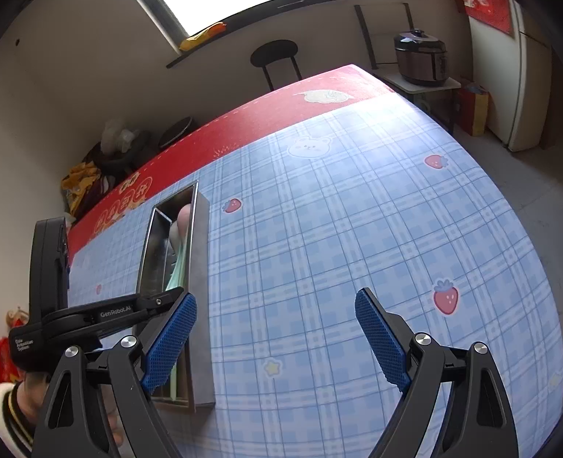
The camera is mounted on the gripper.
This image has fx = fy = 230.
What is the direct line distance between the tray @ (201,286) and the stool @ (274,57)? 110.3cm
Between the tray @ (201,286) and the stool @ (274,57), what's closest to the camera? the tray
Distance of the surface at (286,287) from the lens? 21.0cm
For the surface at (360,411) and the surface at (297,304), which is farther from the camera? the surface at (297,304)
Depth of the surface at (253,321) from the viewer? 20.2cm
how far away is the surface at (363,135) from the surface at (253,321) 27.1cm
